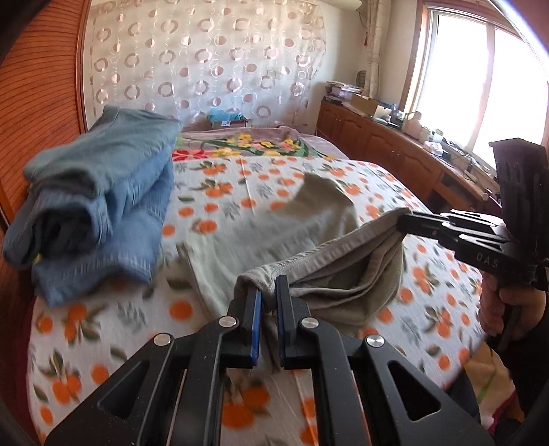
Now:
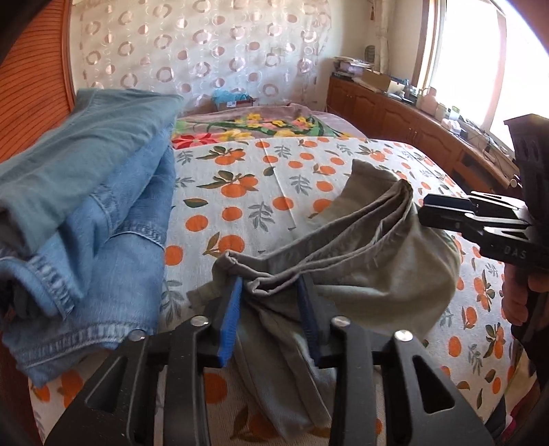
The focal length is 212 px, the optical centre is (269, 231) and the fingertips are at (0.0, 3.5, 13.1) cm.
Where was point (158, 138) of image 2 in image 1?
[164, 151]
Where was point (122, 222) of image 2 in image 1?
[139, 200]
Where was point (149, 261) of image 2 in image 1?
[153, 229]
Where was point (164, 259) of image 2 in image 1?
[162, 231]
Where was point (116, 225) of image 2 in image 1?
[136, 201]
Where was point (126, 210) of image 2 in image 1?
[142, 194]
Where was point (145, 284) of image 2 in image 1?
[150, 240]
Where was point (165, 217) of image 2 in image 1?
[165, 205]
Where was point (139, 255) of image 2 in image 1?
[148, 223]
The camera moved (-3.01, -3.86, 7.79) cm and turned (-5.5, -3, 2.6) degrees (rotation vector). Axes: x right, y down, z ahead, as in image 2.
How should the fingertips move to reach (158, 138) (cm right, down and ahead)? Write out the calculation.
In image 1: (164, 151)
Lens distortion: too large to triangulate
Depth ≈ 16.2 cm
Right of the camera ≈ -10.2 cm
Down from the camera ≈ -8.5 cm
Offset = (right, down, depth) - fingertips = (-10.2, -8.5, 16.2) - (0.0, 3.5, 13.1) = (-10.2, -12.0, 3.1) cm
Between the fingers? no
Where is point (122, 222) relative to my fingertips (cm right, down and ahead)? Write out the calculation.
In image 1: (139, 200)
Lens distortion: too large to triangulate
Depth ≈ 12.2 cm
Right of the camera ≈ -10.3 cm
Down from the camera ≈ -0.6 cm
Offset = (right, down, depth) - fingertips = (-10.3, -0.6, 12.2) - (0.0, 3.5, 13.1) = (-10.3, -4.1, -0.9) cm
Between the fingers? no
